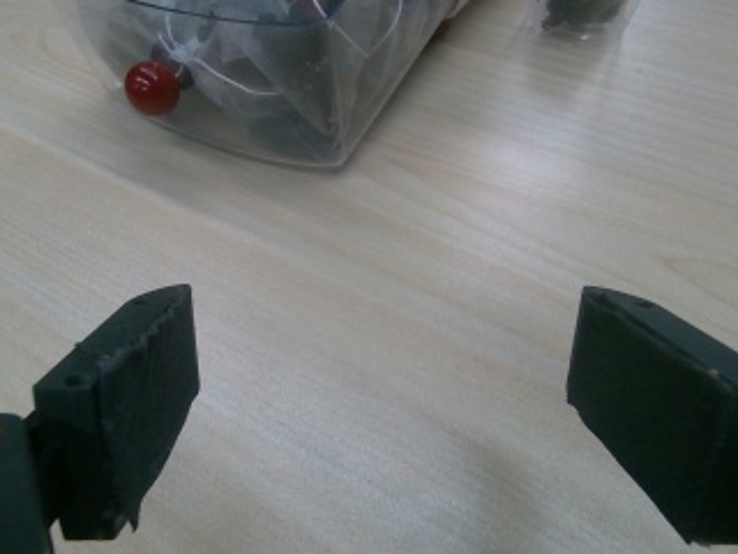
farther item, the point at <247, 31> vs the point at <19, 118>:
The point at <19, 118>.
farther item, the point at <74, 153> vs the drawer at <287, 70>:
The point at <74, 153>.
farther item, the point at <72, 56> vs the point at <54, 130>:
The point at <72, 56>.
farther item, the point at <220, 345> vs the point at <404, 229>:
The point at <404, 229>.
